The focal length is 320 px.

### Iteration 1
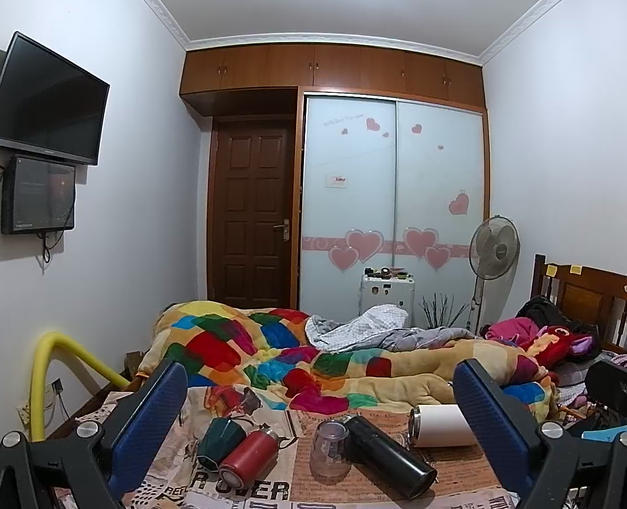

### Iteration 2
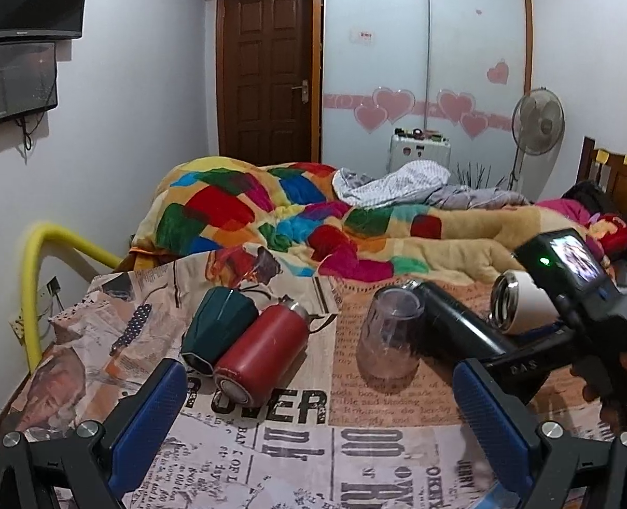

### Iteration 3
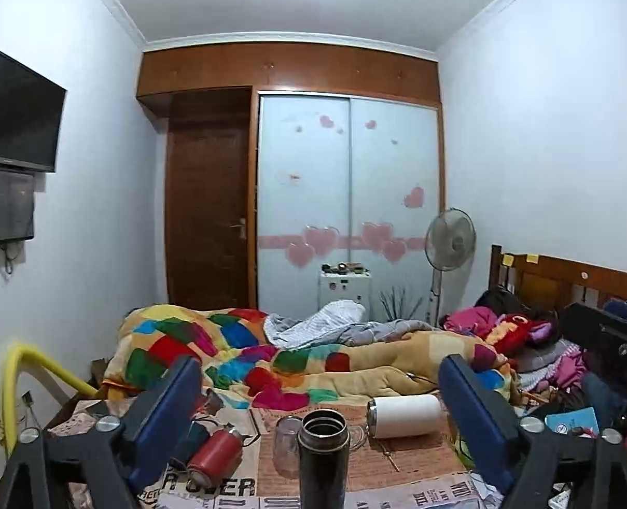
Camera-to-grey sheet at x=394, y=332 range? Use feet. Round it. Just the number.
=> 3
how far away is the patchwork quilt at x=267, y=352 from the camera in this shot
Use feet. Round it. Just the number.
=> 4
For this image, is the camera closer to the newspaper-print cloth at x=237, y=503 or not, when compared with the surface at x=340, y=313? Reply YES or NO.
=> YES
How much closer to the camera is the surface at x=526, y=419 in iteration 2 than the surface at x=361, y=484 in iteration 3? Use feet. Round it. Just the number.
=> 1
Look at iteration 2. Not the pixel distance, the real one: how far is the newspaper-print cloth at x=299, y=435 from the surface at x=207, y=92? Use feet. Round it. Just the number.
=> 10
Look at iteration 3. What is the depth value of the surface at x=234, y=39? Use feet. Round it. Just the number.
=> 7
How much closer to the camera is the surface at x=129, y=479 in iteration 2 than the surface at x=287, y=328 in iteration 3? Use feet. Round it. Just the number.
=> 4
